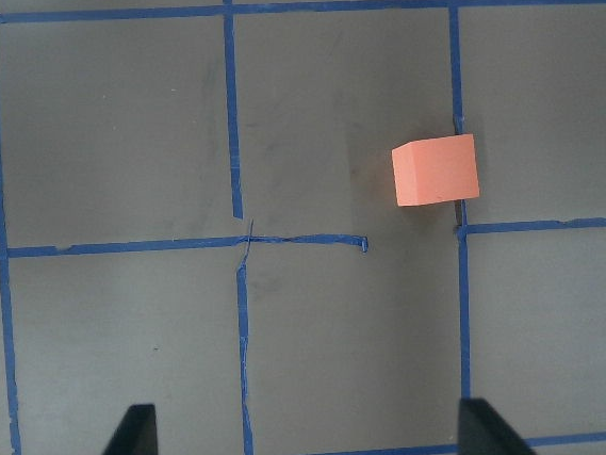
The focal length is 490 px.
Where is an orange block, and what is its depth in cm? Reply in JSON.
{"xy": [433, 169], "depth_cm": 46.1}
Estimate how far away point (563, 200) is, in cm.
52.6
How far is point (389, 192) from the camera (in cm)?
51.9
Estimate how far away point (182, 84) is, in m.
0.506
